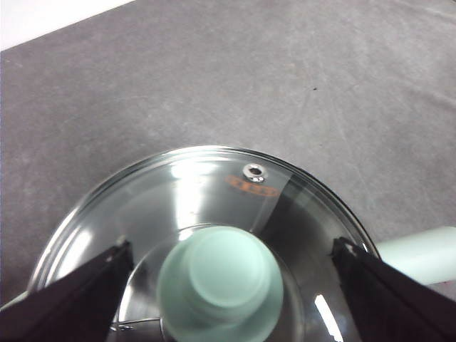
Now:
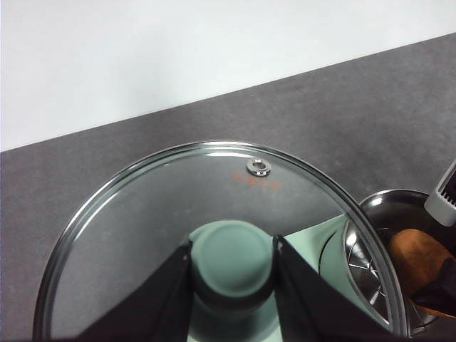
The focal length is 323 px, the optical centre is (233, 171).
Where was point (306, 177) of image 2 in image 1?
moved
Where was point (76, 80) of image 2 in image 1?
out of view
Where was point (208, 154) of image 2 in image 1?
moved
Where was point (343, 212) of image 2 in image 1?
moved
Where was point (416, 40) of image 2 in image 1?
out of view
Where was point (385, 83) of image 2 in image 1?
[211, 11]
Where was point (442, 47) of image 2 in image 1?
out of view
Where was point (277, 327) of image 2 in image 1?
moved
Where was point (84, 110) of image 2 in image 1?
out of view
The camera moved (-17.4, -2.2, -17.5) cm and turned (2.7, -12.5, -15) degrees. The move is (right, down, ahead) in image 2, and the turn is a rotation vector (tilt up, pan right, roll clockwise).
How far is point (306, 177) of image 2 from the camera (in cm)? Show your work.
Match in image 1: it moved, so can't triangulate
Depth ≈ 17.8 cm
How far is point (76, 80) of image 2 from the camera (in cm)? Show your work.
Match in image 1: out of view, so can't triangulate
Depth ≈ 48.0 cm
